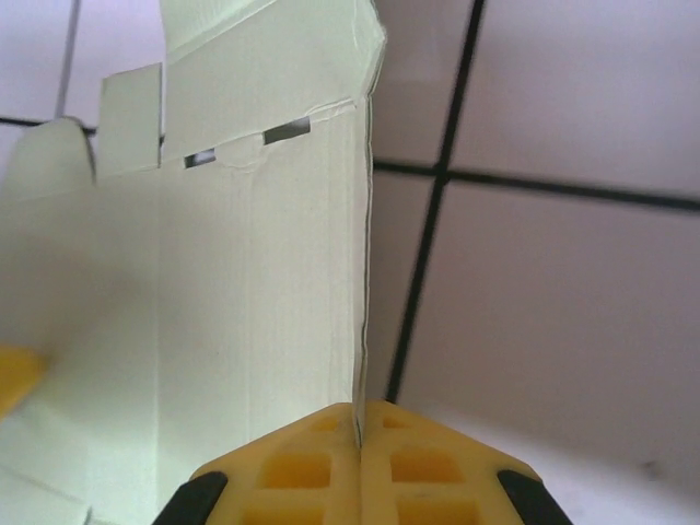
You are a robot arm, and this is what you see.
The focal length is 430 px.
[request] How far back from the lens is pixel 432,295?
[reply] Maybe 12.0 centimetres.
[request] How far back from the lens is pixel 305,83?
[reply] Maybe 13.5 centimetres.
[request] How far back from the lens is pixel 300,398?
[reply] Maybe 13.3 centimetres.
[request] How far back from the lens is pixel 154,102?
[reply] Maybe 17.7 centimetres.
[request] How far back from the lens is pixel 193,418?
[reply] Maybe 15.9 centimetres.
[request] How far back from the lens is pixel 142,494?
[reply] Maybe 17.1 centimetres.
